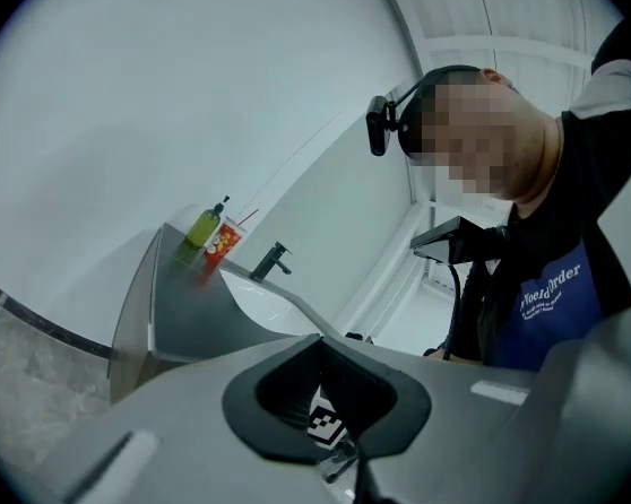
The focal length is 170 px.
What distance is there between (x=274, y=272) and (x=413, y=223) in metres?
1.873

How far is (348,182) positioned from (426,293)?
14.453 ft

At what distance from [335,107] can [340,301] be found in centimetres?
165.0

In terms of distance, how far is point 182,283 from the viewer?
0.855 feet

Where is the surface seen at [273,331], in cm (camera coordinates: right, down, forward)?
(-9.5, 17.8, 35.8)

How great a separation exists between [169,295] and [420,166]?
2217mm

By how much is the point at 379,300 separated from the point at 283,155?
8.739 ft

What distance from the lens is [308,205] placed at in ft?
3.272

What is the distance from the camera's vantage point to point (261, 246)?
899 millimetres

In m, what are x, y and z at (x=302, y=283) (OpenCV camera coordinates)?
(-0.096, 0.228, 1.241)

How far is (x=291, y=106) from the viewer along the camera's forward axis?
0.580 metres

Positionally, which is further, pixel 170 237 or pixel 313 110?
pixel 313 110

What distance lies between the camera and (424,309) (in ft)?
12.944

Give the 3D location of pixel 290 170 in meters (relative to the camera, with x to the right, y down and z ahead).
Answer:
(-0.110, -0.356, 0.700)

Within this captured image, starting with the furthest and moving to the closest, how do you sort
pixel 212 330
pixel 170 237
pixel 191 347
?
pixel 170 237 > pixel 212 330 > pixel 191 347

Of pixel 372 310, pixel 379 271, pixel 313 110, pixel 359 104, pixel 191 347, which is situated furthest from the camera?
pixel 372 310

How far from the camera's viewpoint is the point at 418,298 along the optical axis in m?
4.146

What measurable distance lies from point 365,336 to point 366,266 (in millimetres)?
1388

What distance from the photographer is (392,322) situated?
11.675 feet

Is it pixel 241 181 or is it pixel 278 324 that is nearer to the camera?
pixel 278 324

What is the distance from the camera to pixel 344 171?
3.559 ft

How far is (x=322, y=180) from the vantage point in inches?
39.22
